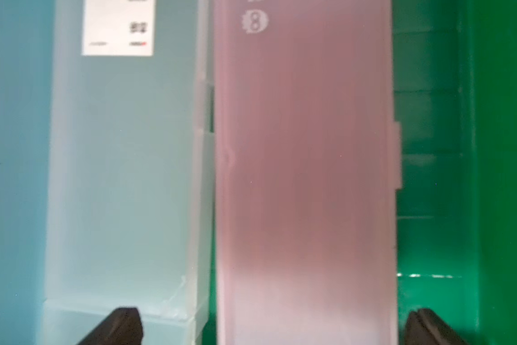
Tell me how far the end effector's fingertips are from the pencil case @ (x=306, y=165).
5.8 centimetres.
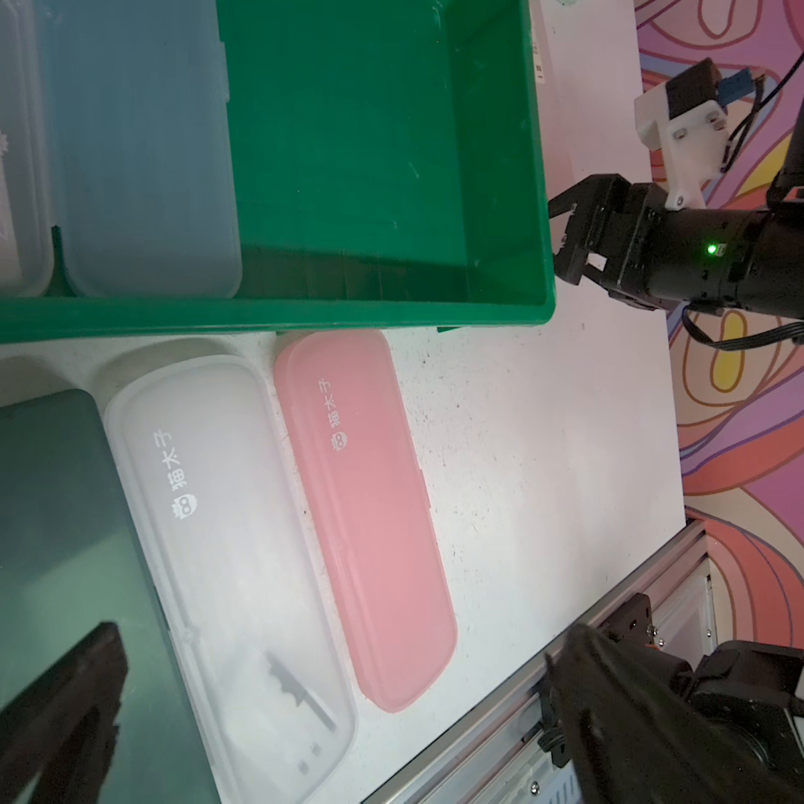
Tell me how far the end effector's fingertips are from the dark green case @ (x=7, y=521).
13.3 centimetres.
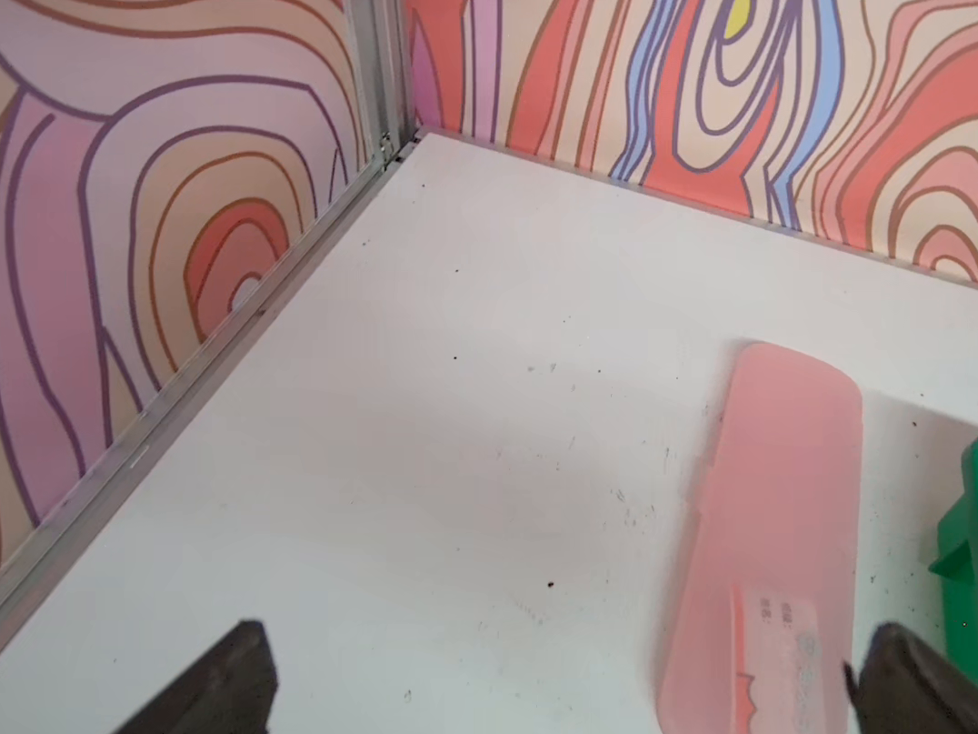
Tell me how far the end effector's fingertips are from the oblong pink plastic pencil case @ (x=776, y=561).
22.6 centimetres.
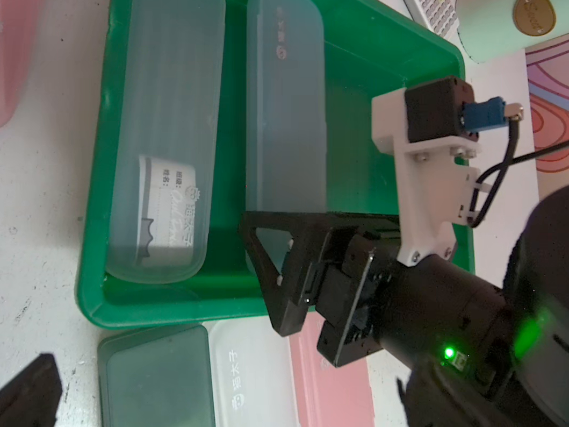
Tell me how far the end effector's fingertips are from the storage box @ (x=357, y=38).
34.5 centimetres.
